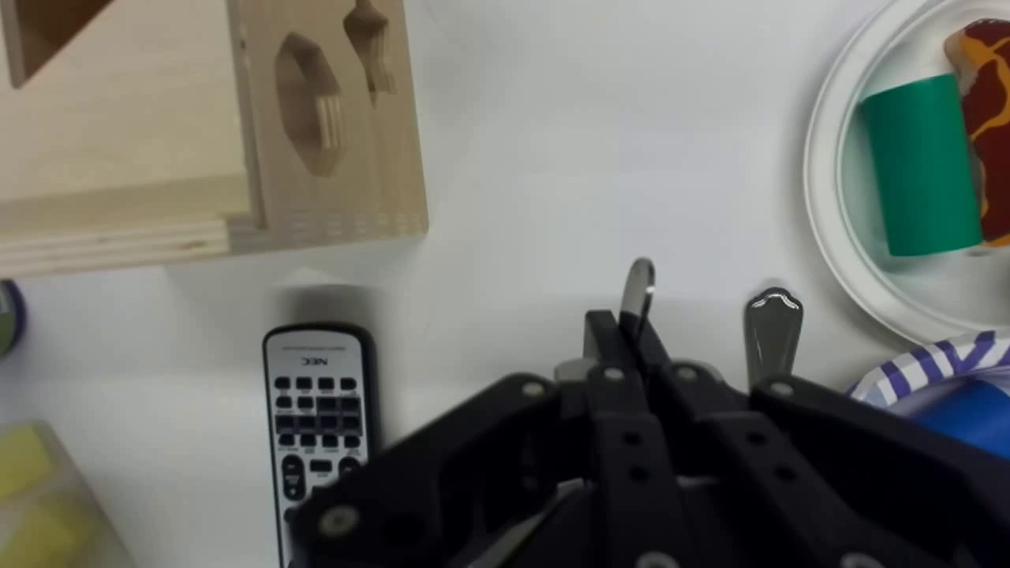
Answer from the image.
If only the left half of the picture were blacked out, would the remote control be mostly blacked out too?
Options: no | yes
yes
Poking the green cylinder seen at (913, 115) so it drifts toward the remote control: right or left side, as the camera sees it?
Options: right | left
right
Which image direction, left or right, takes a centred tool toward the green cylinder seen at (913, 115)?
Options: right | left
right
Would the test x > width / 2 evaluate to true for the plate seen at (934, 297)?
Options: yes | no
yes
